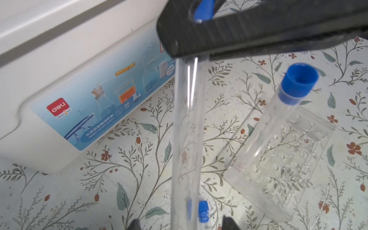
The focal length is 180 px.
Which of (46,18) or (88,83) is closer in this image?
(46,18)

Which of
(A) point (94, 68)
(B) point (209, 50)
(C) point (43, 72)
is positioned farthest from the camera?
(A) point (94, 68)

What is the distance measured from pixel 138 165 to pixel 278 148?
0.628 feet

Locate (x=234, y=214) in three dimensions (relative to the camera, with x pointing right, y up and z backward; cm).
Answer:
(5.9, -11.0, -21.1)

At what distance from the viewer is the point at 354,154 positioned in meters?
0.250

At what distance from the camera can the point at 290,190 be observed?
223 millimetres

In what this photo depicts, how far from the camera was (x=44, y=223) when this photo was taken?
7.97 inches

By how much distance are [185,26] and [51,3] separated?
0.104 m

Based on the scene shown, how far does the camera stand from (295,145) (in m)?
0.253

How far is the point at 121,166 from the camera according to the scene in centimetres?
23.9

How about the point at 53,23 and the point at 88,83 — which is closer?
the point at 53,23

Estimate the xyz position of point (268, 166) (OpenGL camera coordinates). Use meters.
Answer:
(0.111, -0.064, -0.238)

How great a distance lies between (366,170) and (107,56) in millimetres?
342

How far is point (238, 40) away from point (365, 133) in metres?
0.322

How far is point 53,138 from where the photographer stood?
0.185 metres

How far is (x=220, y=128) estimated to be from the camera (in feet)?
0.884

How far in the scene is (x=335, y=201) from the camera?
21.9cm

